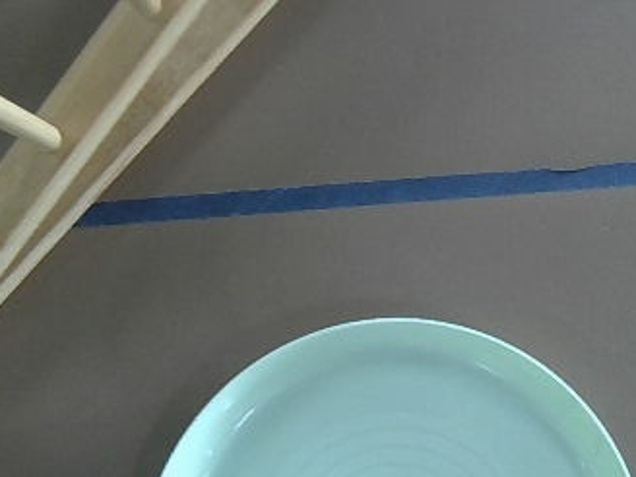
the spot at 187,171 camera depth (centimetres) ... 37.4
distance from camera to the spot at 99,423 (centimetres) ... 35.9
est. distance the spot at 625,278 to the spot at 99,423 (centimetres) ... 21.6
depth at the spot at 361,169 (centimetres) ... 36.9
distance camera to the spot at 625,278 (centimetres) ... 35.4
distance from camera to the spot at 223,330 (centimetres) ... 36.2
